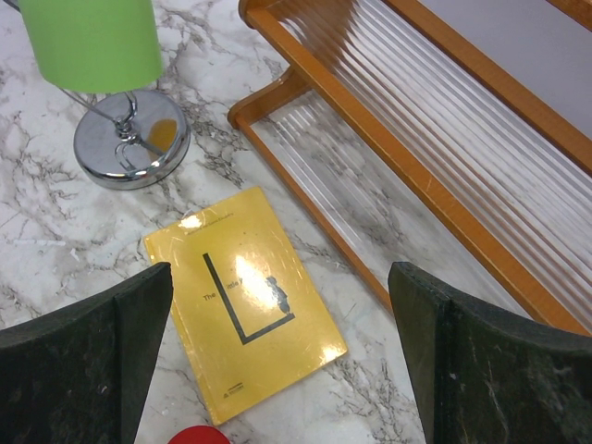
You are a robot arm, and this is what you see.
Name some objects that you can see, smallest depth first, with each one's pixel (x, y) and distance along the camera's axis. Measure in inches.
1. green lamp: [98, 52], 9.8 in
2. wooden rack: [310, 67], 12.5 in
3. yellow book: [251, 323], 14.8 in

